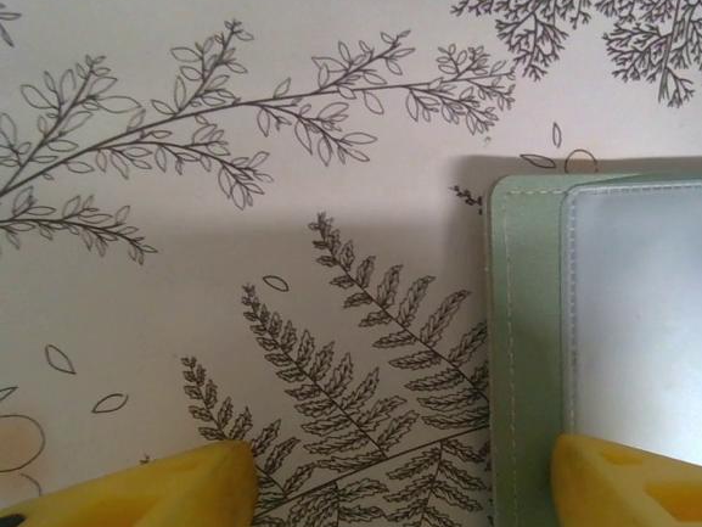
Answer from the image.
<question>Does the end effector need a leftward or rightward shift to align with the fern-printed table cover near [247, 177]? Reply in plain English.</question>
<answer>Relative to the gripper, the fern-printed table cover is on the left.</answer>
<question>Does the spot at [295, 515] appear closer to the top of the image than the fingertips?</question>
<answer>No.</answer>
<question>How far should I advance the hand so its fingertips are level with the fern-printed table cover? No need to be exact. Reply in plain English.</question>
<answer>The gripper's remaining advance to be level with the fern-printed table cover is 2 centimetres.</answer>
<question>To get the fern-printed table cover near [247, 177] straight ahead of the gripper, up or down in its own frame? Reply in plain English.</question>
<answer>In the end effector's frame, pointing straight at the fern-printed table cover near [247, 177] requires the gripper to move up.</answer>
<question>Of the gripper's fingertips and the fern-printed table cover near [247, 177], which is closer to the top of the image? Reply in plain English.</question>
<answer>The fern-printed table cover near [247, 177] is nearer the top of the image than the gripper's fingertips.</answer>
